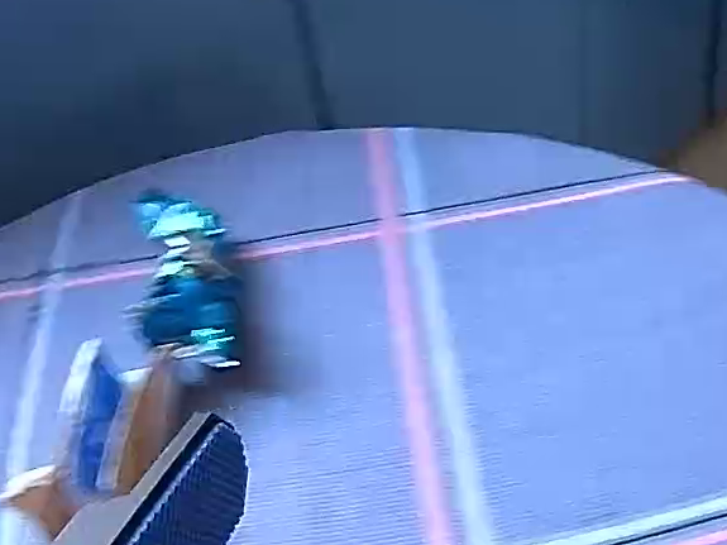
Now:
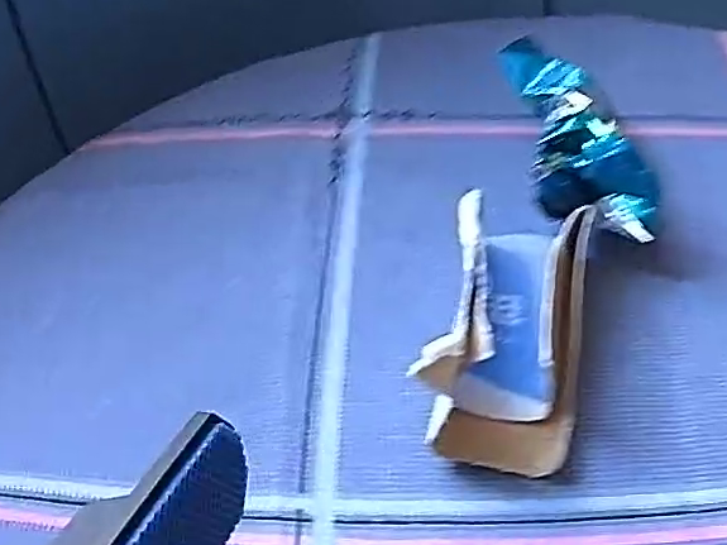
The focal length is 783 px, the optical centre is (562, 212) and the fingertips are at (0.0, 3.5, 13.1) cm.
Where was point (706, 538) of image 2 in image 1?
out of view
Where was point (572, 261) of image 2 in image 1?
[149, 395]
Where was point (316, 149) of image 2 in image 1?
[20, 308]
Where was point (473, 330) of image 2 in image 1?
[69, 462]
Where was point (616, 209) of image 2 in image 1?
[198, 341]
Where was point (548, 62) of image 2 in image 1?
[172, 206]
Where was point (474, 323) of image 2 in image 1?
[71, 455]
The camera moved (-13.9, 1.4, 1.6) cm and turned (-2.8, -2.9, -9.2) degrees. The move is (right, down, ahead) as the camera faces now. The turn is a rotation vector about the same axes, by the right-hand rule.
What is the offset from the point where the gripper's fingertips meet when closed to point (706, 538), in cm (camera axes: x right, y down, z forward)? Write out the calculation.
Match in image 1: out of view, so can't triangulate
Depth ~ 19.0 cm
Right of the camera ~ 3.8 cm
Down from the camera ~ 8.5 cm
From the fingertips = (right, down, depth) - fingertips = (3.8, 8.5, 19.0) - (0.0, 3.5, 13.1) = (3.8, 5.0, 5.9) cm
Between the fingers? no
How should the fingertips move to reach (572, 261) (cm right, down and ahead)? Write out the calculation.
Match in image 1: (149, 395)
Lens distortion: too large to triangulate
Depth ~ 22.6 cm
Right of the camera = (x - centre x) * depth / focal length = (572 - 562) * 22.6 / 783 = 0.3 cm
Down from the camera = (y - centre y) * depth / focal length = (261 - 212) * 22.6 / 783 = 1.4 cm
From the fingertips = (right, down, depth) - fingertips = (0.3, 1.4, 22.6) - (0.0, 3.5, 13.1) = (0.3, -2.1, 9.5) cm
Between the fingers? no
